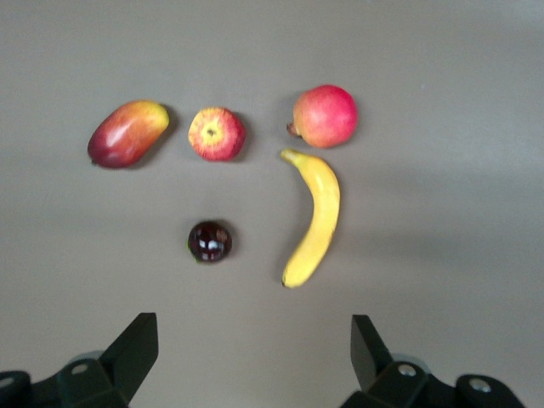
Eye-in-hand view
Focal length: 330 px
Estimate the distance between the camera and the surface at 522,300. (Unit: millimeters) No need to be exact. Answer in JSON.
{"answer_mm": 461}

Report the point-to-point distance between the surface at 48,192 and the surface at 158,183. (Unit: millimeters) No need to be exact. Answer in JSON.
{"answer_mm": 177}

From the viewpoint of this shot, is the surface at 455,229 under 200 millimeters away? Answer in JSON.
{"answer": false}

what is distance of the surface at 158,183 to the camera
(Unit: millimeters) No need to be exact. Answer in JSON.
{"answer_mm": 482}

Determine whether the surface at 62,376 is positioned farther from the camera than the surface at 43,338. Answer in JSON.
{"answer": false}

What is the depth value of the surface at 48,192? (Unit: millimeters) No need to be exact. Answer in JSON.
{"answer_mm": 499}

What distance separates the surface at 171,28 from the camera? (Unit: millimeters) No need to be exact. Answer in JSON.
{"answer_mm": 446}

